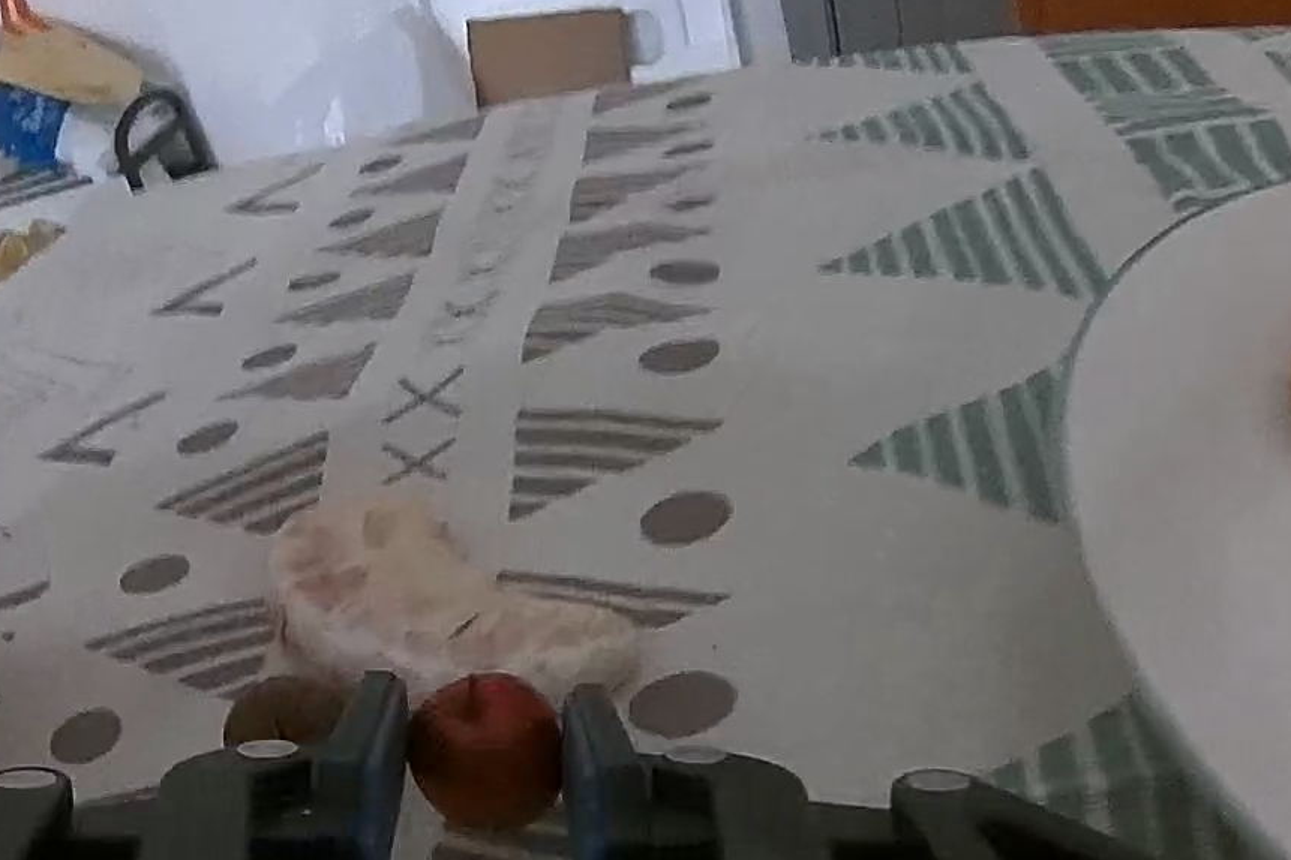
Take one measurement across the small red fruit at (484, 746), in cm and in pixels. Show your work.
Actual size ~ 1.8 cm
Edges: (484, 674), (484, 835)
Size in the image = 835 - 674 = 161 px
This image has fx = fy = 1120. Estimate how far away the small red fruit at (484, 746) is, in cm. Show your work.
Depth = focal length * actual size / size in the image = 1120 * 1.8 / 161 = 12.5 cm
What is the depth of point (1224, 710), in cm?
12.1
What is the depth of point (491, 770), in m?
0.12
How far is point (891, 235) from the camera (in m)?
0.28
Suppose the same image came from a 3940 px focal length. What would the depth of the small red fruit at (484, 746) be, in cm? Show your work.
Depth = focal length * actual size / size in the image = 3940 * 1.8 / 161 = 44.0 cm
